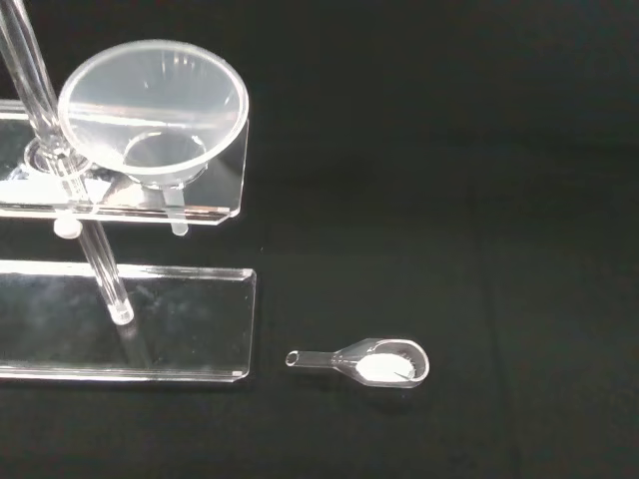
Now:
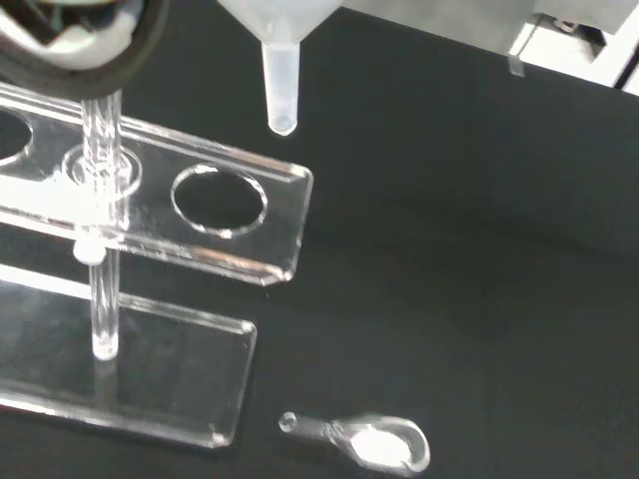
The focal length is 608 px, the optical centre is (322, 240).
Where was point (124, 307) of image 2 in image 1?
[133, 277]
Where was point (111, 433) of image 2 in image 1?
[145, 386]
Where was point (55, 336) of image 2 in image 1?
[78, 313]
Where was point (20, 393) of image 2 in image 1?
[56, 366]
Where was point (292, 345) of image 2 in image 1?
[292, 282]
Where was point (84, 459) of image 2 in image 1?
[121, 412]
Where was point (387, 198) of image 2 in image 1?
[367, 128]
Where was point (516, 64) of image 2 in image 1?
out of view
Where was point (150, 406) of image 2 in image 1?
[171, 358]
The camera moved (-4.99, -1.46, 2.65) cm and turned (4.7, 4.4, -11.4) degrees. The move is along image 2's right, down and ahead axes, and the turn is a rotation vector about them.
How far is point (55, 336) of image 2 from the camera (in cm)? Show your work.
Match in image 1: (78, 313)
Lens distortion: small
Without the rotation = (78, 313) rotated by (-4.7, -4.4, 11.4) degrees = (4, 310)
Parallax in x = 4 − 55 = -51 px
Pixels from centre = 4 − 322 = -318 px
Depth = (focal length × move right − pixels from centre × move ahead) / parallax = (608 × (-4.99) − (-318) × 2.65) / (-51) = (-3033.92 − (-842.7)) / (-51) = -2191.22 / (-51) = 43.0 cm
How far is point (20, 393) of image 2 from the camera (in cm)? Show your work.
Match in image 1: (56, 366)
Lens distortion: small
Without the rotation = (56, 366) rotated by (-4.7, -4.4, 11.4) degrees = (-33, 361)
Parallax in x = -33 − 20 = -53 px
Pixels from centre = -33 − 322 = -355 px
Depth = (focal length × move right − pixels from centre × move ahead) / parallax = (608 × (-4.99) − (-355) × 2.65) / (-53) = (-3033.92 − (-940.75)) / (-53) = -2093.17 / (-53) = 39.5 cm
